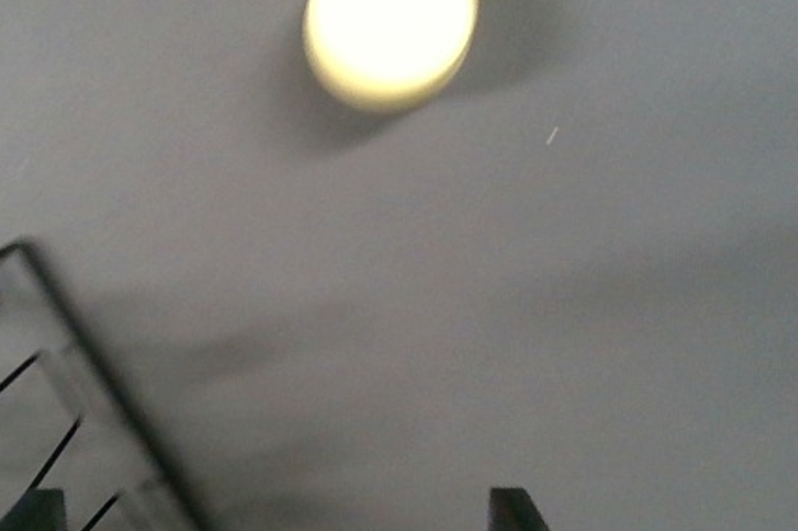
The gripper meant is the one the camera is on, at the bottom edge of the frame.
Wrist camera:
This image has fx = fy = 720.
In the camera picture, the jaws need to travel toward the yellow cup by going up.
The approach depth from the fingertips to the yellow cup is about 0.099 m.
